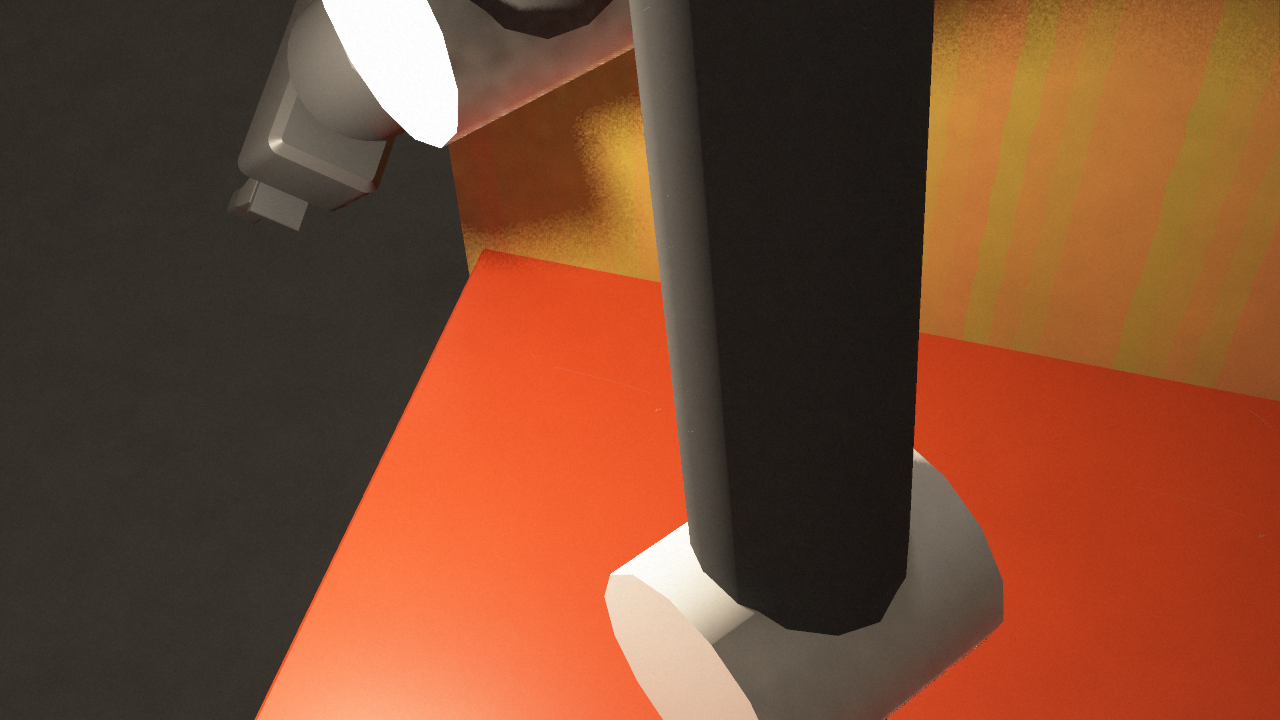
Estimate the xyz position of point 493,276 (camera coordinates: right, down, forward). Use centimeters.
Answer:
(-7.9, -4.5, 84.0)

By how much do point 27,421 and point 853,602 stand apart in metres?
1.408

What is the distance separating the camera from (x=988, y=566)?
479mm

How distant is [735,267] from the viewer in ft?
1.169

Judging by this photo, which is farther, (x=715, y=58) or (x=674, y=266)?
(x=674, y=266)

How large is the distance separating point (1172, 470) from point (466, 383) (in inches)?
13.68

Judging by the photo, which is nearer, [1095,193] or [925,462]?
[925,462]

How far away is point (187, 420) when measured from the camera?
165.6 cm

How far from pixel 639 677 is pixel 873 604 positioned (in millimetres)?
99

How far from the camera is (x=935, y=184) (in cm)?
72.8

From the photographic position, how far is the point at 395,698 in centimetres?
68.0

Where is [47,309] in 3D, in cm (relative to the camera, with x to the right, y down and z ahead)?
(-66.8, -5.7, 176.5)

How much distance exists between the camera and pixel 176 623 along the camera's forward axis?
4.910 ft

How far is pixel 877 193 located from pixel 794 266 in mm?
25

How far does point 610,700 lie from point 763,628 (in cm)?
24.3

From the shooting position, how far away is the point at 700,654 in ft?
1.493

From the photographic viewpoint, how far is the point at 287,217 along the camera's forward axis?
0.648 meters

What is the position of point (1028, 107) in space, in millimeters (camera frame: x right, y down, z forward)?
(169, -110, 680)

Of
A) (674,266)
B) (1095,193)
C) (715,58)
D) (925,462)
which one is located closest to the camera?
(715,58)

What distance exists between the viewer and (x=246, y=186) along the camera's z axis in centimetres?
67.5

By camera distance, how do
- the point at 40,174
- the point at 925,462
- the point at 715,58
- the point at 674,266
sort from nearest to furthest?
the point at 715,58
the point at 674,266
the point at 925,462
the point at 40,174

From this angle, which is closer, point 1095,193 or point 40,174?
point 1095,193

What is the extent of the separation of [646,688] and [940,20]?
0.315m
